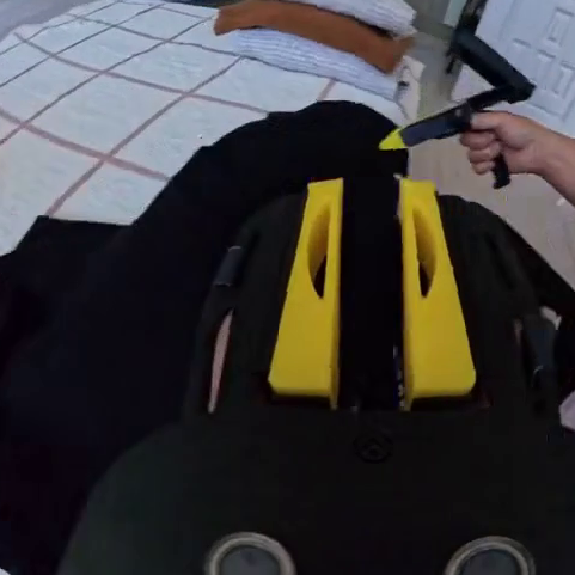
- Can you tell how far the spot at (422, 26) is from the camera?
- 231.6 cm
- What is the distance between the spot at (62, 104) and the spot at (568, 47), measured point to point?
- 212.4 cm
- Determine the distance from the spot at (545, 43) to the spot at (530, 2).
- 24.6 cm
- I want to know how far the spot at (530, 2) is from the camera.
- 94.3 cm
